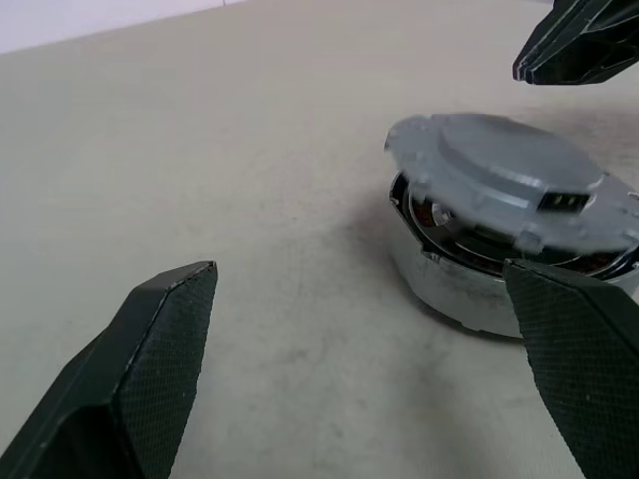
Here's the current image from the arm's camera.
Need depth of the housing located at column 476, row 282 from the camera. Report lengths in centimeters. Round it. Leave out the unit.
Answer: 13
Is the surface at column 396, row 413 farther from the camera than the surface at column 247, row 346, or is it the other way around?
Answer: surface at column 247, row 346
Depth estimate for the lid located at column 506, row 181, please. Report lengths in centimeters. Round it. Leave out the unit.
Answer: 13
